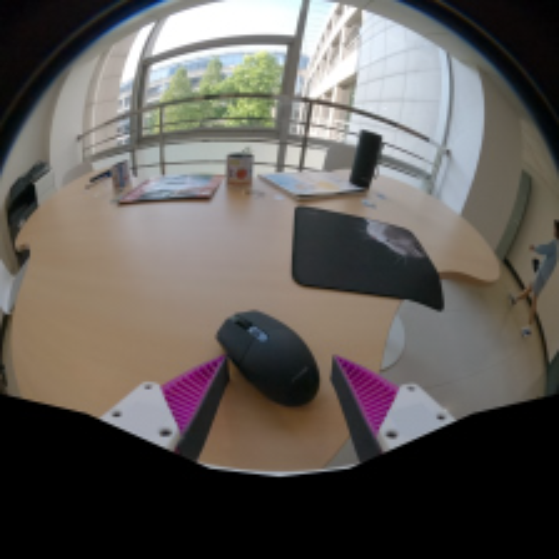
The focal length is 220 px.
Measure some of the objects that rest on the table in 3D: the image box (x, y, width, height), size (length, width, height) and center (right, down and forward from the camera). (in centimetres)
- black computer mouse: [217, 312, 102, 95]; [10.5, 5.6, 4.0]; [-1.0, 7.0, 18.6] cm

